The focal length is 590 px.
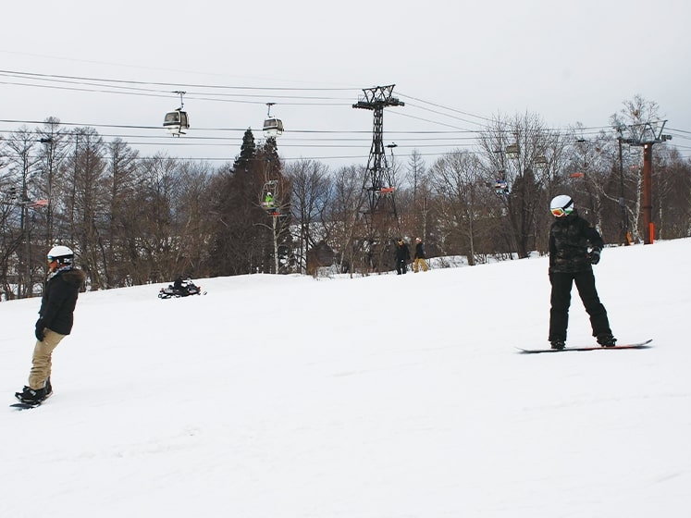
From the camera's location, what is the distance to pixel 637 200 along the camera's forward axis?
164 ft

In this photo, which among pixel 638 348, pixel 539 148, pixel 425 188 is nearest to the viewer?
pixel 638 348

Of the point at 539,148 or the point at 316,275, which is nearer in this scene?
the point at 316,275

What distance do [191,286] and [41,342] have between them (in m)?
20.4

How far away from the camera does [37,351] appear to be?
22.7 feet

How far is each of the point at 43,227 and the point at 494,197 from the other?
42.2 metres

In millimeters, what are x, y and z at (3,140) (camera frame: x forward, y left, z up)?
(47703, 28259, 9820)

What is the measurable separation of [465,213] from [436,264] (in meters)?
6.01

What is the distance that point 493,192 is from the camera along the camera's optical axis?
55990mm

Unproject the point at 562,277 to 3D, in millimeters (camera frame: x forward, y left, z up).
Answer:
(7663, -2780, -242)

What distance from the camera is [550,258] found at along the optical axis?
7970 mm

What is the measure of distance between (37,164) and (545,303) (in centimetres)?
4707

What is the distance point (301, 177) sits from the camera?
69.7 metres

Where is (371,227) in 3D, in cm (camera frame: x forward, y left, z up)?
(4448, -194, 240)

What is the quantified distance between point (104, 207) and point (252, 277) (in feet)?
59.9

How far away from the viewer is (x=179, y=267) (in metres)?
47.3

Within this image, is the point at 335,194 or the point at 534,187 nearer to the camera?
the point at 534,187

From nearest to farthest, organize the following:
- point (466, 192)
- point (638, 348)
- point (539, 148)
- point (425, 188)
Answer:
1. point (638, 348)
2. point (539, 148)
3. point (466, 192)
4. point (425, 188)

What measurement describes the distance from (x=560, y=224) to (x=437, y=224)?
178 ft

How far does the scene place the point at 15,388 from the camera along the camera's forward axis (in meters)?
8.02

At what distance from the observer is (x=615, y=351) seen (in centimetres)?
722

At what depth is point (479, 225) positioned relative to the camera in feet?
182

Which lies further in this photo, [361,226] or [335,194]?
[335,194]
